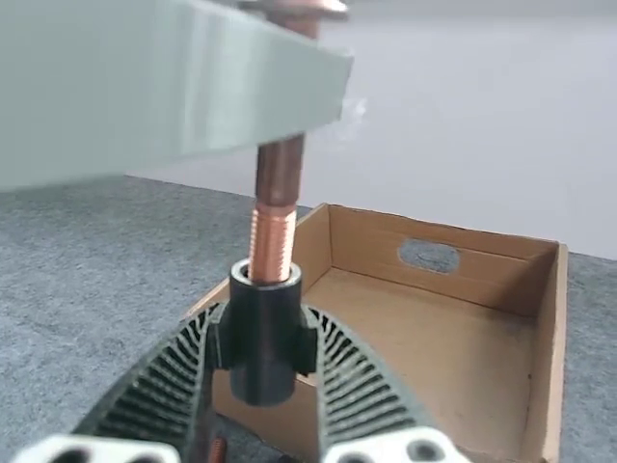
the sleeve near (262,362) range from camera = 11.3 centimetres
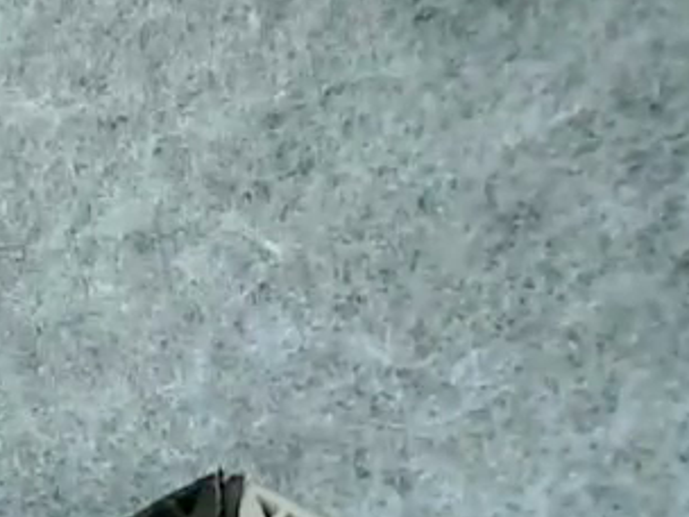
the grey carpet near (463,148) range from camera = 13.1 centimetres
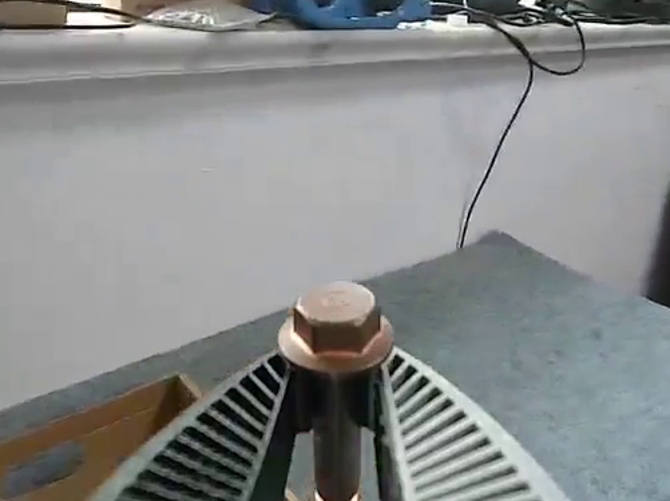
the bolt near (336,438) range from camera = 12.1 centimetres
